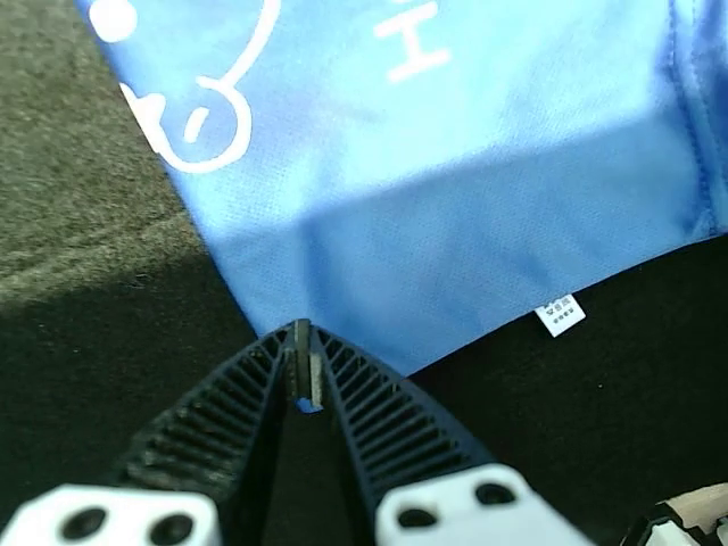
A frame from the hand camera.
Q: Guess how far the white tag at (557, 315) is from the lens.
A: 20.1 cm
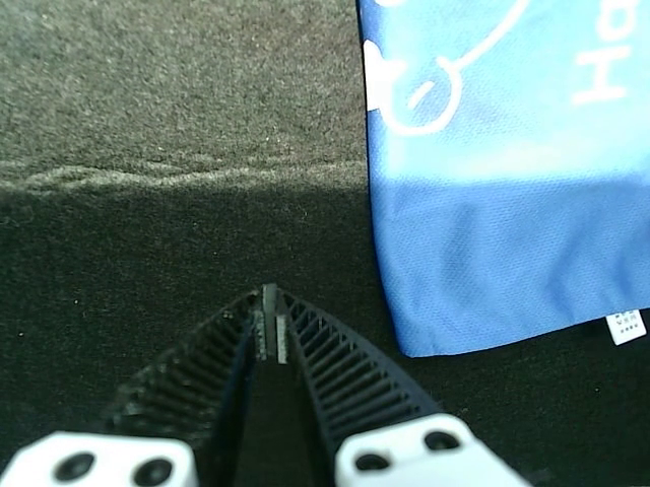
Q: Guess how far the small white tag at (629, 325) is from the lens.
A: 21.6 cm
